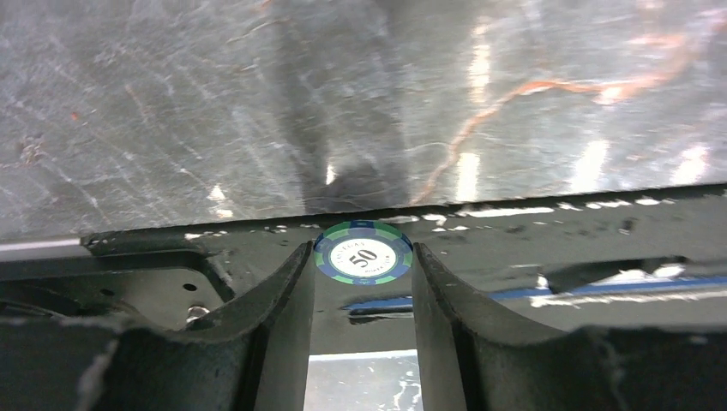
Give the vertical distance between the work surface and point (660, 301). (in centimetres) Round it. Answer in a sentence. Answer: It's 0 cm up.
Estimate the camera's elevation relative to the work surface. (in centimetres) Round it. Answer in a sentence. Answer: It's 11 cm up.
